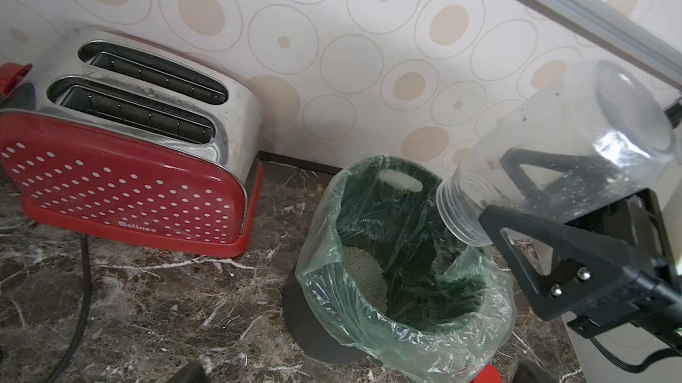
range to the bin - 26.5 cm
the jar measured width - 6.9 cm
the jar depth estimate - 15.9 cm
